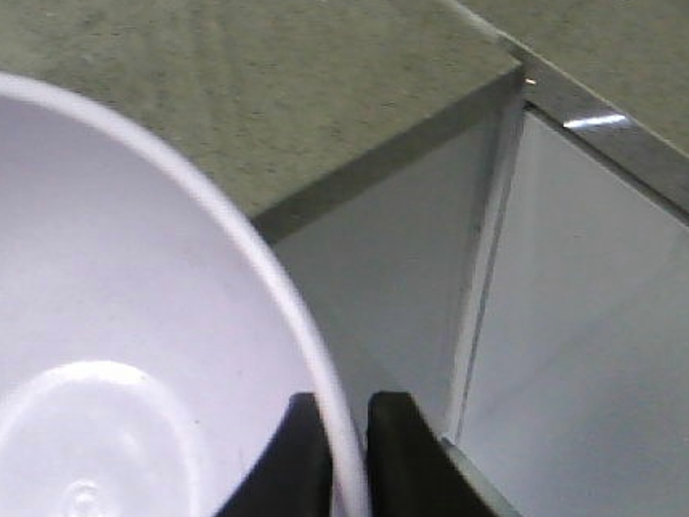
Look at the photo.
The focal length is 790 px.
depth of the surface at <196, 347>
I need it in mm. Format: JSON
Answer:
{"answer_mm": 145}
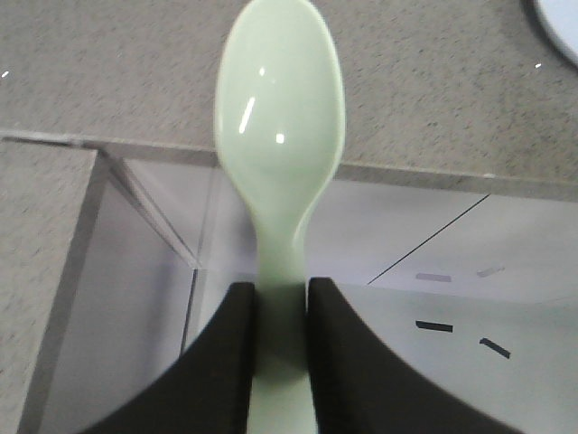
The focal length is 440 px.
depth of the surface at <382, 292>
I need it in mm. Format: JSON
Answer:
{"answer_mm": 1156}
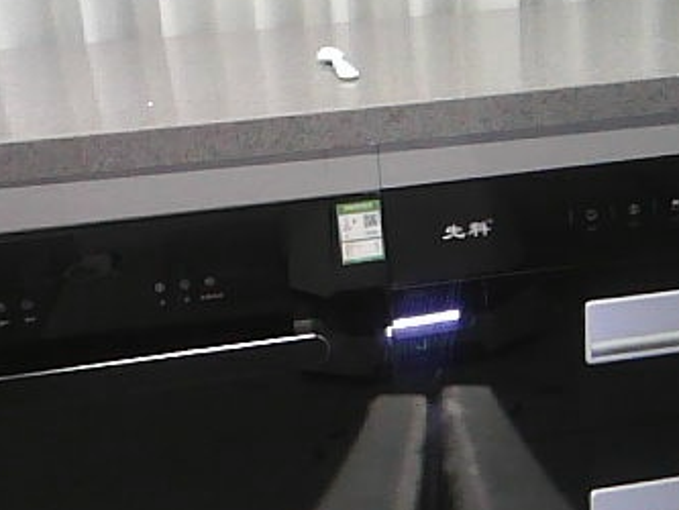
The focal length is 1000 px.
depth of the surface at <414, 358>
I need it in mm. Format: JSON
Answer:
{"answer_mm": 1074}
